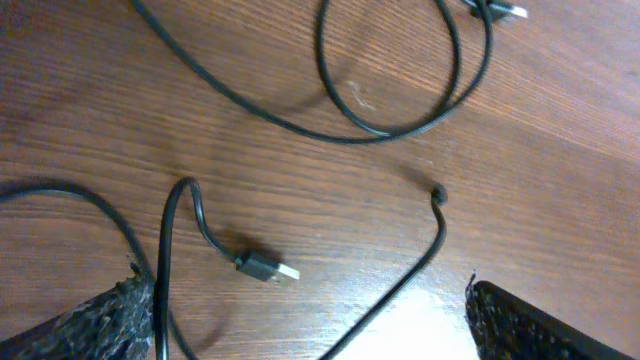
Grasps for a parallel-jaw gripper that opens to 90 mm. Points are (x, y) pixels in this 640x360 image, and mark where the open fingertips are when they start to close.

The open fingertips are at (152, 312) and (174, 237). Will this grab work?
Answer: No

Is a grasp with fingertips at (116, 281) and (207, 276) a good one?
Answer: Yes

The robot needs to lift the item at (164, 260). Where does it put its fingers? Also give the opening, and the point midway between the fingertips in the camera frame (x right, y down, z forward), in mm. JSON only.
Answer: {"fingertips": [[132, 272], [194, 261]], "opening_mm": 26, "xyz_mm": [-70, 39, 145]}

